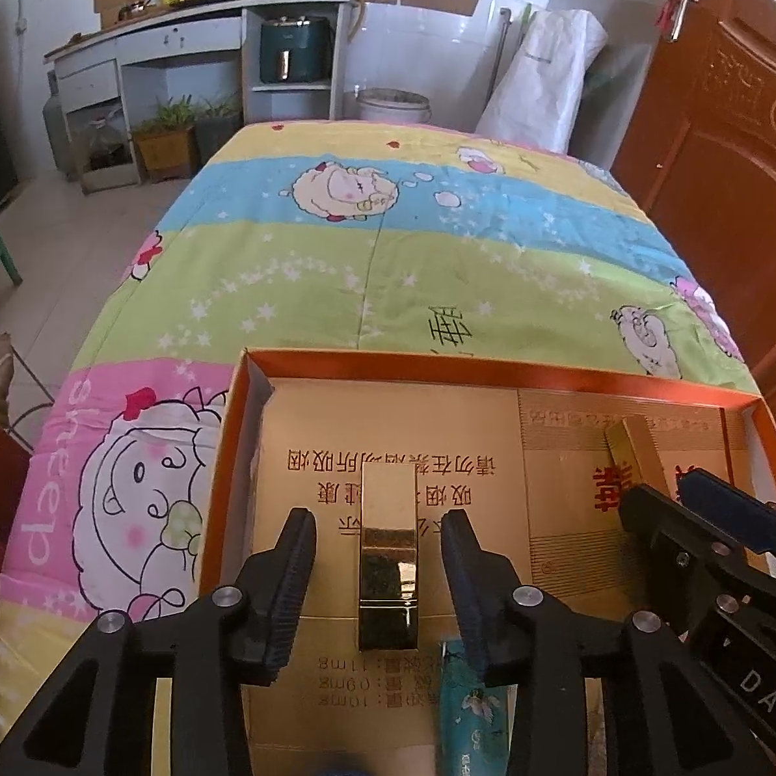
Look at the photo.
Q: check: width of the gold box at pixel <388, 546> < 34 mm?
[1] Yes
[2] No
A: 1
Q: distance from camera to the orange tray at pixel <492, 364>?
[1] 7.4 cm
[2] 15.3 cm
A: 2
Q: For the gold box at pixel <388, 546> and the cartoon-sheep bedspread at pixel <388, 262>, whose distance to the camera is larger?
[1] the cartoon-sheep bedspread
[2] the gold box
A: 1
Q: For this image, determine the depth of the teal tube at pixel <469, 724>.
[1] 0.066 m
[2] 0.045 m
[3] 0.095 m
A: 3
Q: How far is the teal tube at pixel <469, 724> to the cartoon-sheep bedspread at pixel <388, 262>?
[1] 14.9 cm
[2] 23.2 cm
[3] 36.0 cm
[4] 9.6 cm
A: 2
